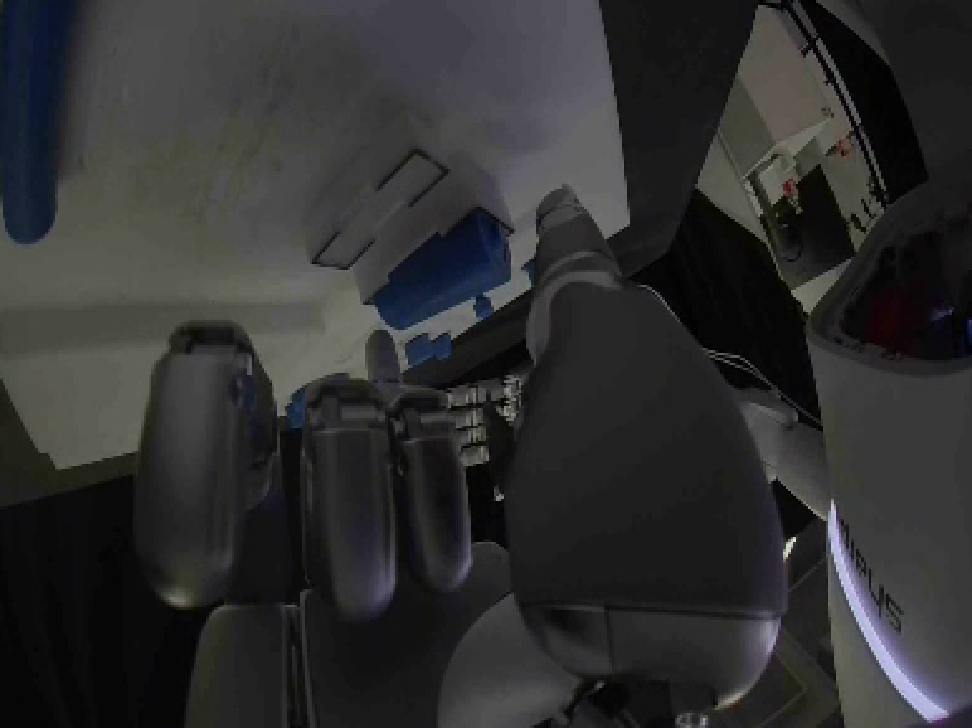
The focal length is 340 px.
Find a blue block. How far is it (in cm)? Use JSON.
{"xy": [469, 260], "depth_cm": 12.4}
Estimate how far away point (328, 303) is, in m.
0.171
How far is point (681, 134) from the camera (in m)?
0.178
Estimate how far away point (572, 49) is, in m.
0.093
